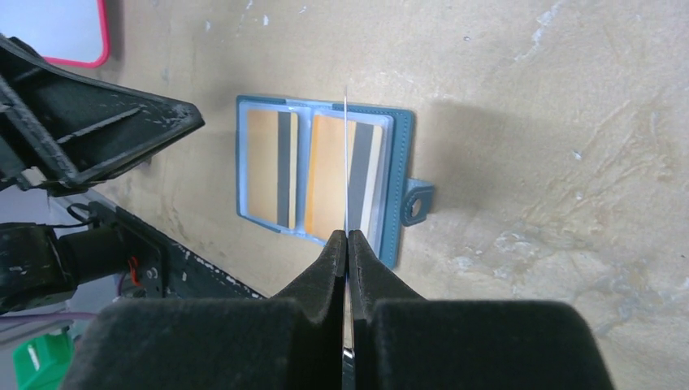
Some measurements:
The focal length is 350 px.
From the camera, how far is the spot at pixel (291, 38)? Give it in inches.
9.8 in.
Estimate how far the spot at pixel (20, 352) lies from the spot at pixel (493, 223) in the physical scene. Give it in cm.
96.3 cm.
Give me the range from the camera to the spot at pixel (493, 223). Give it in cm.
19.2 cm.
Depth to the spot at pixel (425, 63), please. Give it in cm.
19.7 cm.
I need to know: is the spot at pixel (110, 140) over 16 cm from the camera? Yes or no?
Yes.
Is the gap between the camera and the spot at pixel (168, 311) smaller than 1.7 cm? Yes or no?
No.
